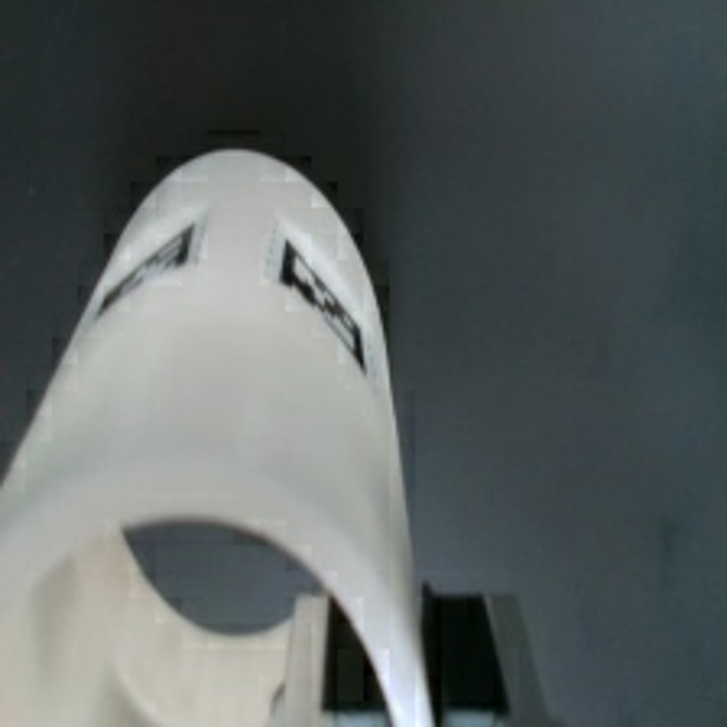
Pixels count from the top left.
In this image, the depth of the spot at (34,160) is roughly 16 cm.
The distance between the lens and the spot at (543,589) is 18 cm.
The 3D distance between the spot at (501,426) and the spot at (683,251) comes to 6 cm.
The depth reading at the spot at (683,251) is 16 cm.
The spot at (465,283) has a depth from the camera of 17 cm.
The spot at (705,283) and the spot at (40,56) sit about 21 cm from each other.
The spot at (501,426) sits 17 cm from the camera.
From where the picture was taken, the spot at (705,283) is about 17 cm away.
